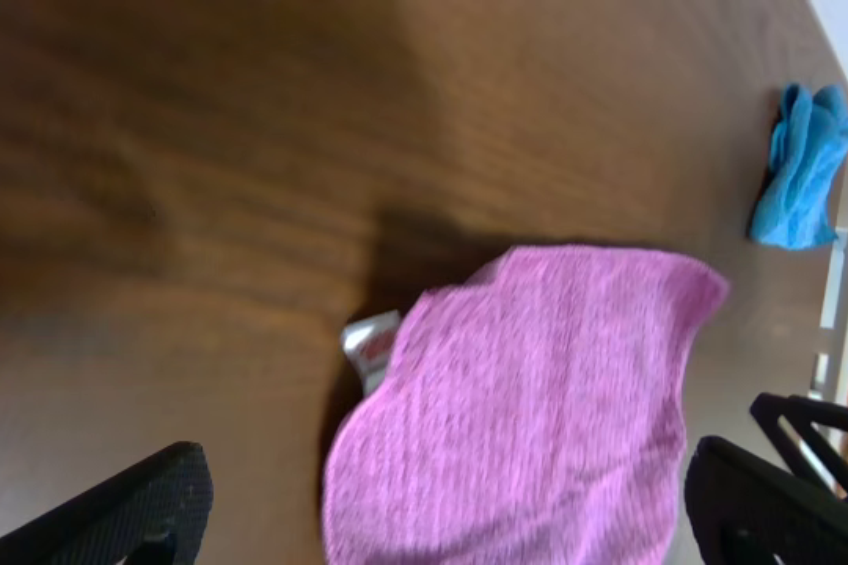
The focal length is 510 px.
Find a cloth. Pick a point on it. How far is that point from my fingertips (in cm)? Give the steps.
Where the fingertips would meet: at (434, 463), depth ≈ 9.5 cm
Cloth: at (814, 132), depth ≈ 48.5 cm
Ahead = object depth - fingertip depth = 48.5 - 9.5 = 39.0 cm
Right of the fingertips ≈ 36.1 cm
Down from the fingertips ≈ -17.9 cm
Total distance = sqrt(ahead^2 + right^2 + down^2) = sqrt(39.0^2 + 36.1^2 + (-17.9)^2) = 56.1 cm
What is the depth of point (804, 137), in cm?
47.4
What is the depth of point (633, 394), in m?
0.336
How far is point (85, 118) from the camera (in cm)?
12.1
